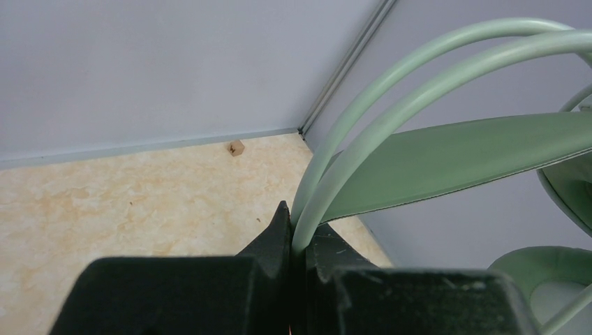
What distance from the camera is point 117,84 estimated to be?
0.569m

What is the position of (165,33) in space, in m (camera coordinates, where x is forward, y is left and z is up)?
(0.542, 0.246, 0.244)

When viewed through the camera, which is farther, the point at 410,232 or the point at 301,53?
the point at 410,232

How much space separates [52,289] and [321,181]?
22.84 inches

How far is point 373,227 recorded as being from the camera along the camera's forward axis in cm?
91.7

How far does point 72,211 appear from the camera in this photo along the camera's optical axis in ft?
1.818

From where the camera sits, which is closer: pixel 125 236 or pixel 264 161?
pixel 125 236

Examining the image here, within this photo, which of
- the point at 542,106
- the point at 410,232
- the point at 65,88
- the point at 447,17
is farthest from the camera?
the point at 410,232

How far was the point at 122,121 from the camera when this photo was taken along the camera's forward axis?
25.30 inches

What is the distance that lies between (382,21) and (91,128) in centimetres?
75.1

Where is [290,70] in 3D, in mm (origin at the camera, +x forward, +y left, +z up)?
(811, 27, 260)

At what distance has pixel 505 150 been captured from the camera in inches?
4.08

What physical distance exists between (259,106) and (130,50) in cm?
37.6

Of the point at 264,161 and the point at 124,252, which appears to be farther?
the point at 264,161

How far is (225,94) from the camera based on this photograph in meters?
0.748

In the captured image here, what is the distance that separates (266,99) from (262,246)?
2.619 feet

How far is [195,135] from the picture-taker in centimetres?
80.3

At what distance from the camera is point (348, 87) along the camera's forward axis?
0.935 m

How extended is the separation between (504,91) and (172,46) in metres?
0.694

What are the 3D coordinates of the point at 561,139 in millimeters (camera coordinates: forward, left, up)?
(102, -89, 10)

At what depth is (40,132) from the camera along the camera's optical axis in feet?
1.842

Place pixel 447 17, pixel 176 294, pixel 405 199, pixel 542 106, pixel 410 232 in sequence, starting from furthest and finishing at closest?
pixel 410 232 > pixel 447 17 > pixel 542 106 > pixel 405 199 > pixel 176 294

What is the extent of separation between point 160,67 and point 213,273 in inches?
25.56
